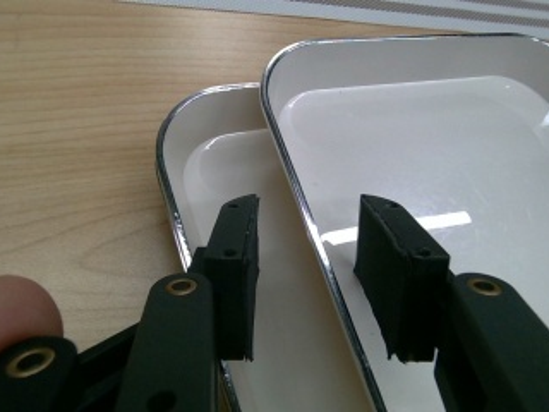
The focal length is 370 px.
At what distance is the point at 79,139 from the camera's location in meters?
0.135

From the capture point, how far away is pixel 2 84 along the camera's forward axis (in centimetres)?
13.8

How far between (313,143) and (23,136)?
107 millimetres

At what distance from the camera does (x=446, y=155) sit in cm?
16.5

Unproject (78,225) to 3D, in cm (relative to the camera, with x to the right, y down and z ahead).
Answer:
(-6.3, 0.6, 11.9)

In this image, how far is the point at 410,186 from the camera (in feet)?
0.499

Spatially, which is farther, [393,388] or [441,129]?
[441,129]

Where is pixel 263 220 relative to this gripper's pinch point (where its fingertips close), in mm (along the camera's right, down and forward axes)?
(-14, -2, 13)

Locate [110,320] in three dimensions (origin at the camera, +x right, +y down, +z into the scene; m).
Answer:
(-0.048, 0.033, 0.108)

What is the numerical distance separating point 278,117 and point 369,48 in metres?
0.048

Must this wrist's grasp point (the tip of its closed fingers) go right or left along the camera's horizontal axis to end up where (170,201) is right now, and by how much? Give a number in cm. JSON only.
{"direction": "left", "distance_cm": 4.0}

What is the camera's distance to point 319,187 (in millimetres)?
139

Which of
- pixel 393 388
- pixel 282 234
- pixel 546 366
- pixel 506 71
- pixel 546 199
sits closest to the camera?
pixel 546 366

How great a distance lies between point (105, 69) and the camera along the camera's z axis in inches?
6.08

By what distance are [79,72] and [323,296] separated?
13.0cm

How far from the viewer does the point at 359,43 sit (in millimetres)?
151

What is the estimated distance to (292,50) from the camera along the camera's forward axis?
0.137 metres

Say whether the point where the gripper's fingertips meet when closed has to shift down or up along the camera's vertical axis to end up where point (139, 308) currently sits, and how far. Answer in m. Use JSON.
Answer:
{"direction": "down", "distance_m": 0.024}

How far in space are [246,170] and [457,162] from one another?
0.310ft

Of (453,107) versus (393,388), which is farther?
(453,107)

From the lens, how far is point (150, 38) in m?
0.170

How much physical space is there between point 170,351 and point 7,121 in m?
0.124

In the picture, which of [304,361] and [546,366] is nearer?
[546,366]

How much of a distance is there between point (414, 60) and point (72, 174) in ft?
0.498

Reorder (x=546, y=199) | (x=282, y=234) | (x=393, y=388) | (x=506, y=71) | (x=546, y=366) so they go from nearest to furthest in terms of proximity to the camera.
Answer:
1. (x=546, y=366)
2. (x=393, y=388)
3. (x=282, y=234)
4. (x=546, y=199)
5. (x=506, y=71)

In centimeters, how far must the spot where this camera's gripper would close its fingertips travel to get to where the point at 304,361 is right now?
4.1

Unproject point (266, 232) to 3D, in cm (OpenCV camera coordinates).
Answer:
(-0.3, 0.9, 12.3)
